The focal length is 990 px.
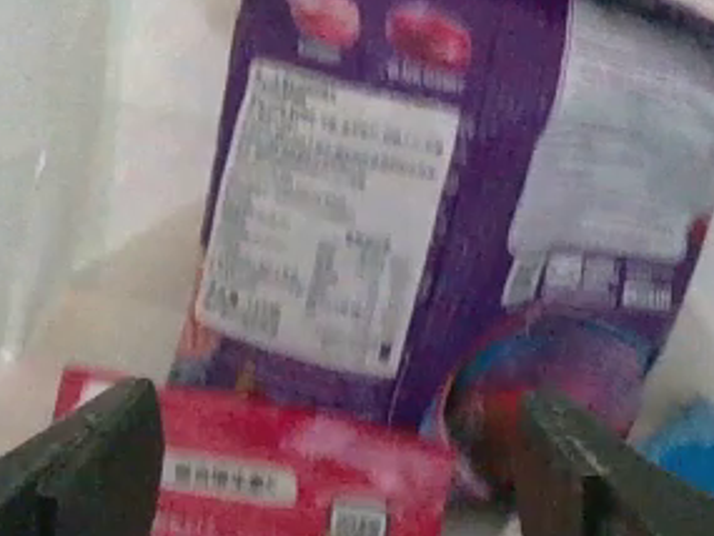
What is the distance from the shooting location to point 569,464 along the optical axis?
0.352ft

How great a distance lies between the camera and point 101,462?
115 mm

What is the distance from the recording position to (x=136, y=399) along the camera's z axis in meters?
0.135

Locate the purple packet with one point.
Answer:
[432, 194]

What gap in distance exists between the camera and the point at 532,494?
0.128 meters

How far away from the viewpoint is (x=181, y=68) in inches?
15.47

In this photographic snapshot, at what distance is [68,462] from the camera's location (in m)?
0.107

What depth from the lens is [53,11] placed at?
39.6 cm

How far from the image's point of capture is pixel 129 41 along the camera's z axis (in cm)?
39.9
